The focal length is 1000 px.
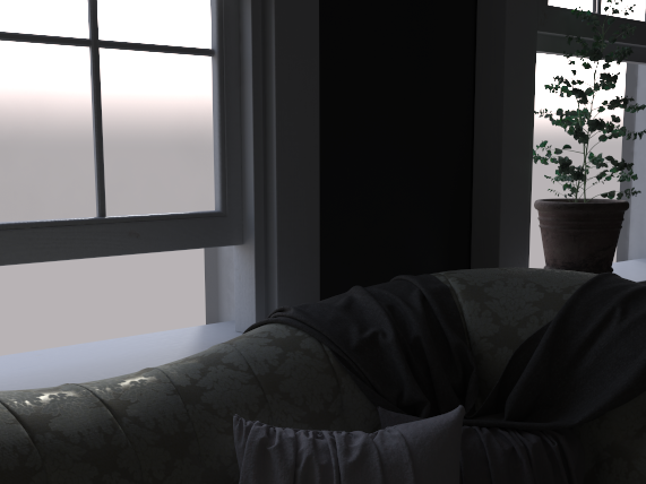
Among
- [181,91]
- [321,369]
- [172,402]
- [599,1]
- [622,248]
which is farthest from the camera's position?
[622,248]

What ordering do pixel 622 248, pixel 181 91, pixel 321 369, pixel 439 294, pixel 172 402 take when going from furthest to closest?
pixel 622 248
pixel 181 91
pixel 439 294
pixel 321 369
pixel 172 402

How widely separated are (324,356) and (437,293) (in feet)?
1.26

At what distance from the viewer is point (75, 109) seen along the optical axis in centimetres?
263

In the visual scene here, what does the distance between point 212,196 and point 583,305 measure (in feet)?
3.63

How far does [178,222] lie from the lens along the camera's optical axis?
2845mm

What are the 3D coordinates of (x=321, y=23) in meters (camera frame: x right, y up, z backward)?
(0.00, 0.69, -3.26)

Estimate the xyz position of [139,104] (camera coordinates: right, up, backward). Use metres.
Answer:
(-0.50, 0.37, -2.77)

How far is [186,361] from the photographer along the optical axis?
236cm

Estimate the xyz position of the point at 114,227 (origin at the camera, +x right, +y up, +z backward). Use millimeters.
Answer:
(-558, 37, -2703)

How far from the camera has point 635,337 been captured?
248 centimetres

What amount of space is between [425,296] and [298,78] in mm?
808

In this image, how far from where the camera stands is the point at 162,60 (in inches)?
111

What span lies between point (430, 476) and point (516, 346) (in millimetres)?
563

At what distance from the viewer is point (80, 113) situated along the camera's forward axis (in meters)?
2.65

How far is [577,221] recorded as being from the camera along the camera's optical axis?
12.9 ft

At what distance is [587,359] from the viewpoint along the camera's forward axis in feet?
8.26

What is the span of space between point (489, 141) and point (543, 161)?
0.48m

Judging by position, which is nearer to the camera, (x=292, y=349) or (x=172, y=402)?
(x=172, y=402)

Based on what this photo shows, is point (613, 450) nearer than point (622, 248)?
Yes

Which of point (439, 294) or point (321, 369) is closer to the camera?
point (321, 369)

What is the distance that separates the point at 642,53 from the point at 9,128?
9.95ft

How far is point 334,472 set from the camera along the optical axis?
6.79 feet
